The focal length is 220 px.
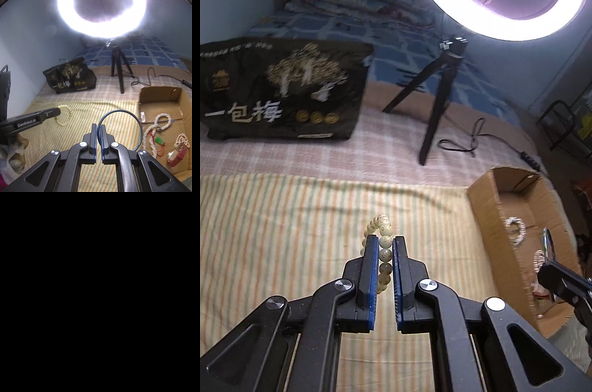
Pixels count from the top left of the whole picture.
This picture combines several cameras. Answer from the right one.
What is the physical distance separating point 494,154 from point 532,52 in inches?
65.19

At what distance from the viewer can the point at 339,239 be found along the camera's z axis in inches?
9.19

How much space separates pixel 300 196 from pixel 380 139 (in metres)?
0.161

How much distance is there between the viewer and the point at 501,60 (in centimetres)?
137.7

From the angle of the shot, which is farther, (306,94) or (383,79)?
(383,79)

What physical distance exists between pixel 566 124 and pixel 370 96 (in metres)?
1.920

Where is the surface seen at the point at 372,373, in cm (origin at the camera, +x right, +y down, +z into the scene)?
(-2.1, 18.2, 16.8)

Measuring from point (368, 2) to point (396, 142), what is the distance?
0.794 m

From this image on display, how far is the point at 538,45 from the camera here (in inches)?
47.03

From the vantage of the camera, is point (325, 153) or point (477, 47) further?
point (477, 47)

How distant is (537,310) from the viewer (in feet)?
0.871

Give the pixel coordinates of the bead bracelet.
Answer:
[383,243]

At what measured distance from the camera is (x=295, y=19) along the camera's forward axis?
22.37 inches

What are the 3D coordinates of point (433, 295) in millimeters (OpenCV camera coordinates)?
(14, 37, 75)

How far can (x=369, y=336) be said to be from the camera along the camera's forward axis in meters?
0.190

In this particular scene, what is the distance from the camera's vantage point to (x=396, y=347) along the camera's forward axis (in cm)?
19.2

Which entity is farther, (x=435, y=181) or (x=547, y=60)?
(x=547, y=60)

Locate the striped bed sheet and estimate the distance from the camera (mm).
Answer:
(223, 246), 175 mm

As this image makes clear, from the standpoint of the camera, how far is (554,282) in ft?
0.389
